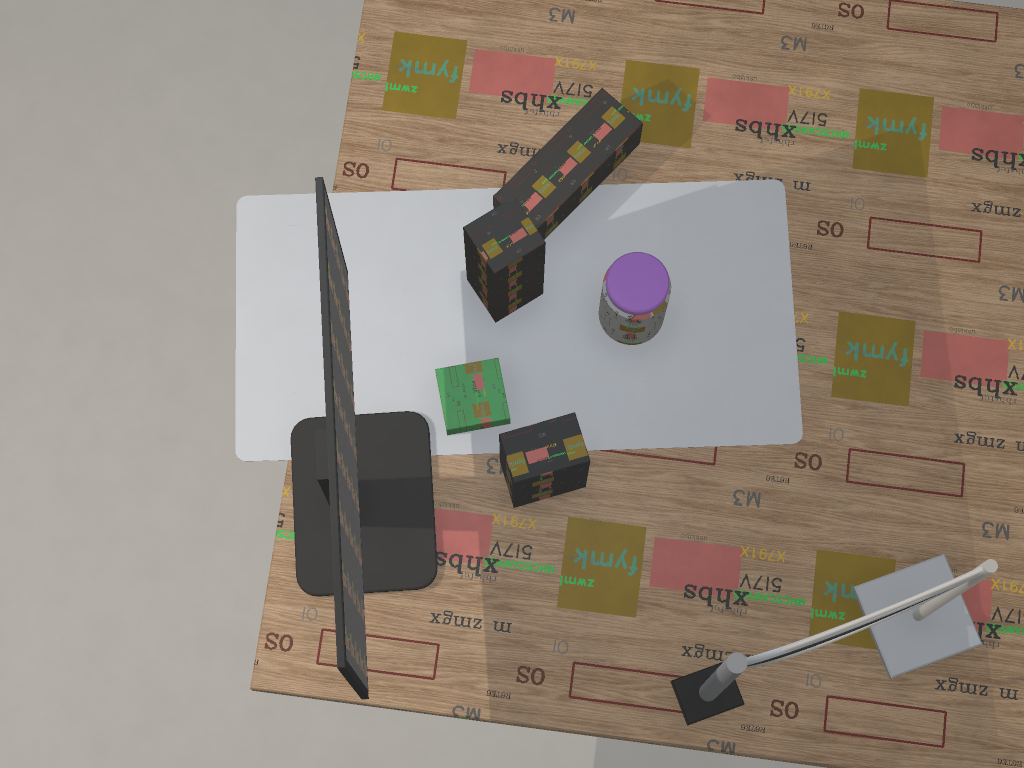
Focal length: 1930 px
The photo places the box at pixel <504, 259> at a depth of 2.21 m.
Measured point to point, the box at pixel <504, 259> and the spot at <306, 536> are 0.42 m apart.
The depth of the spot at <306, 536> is 2.32 m.
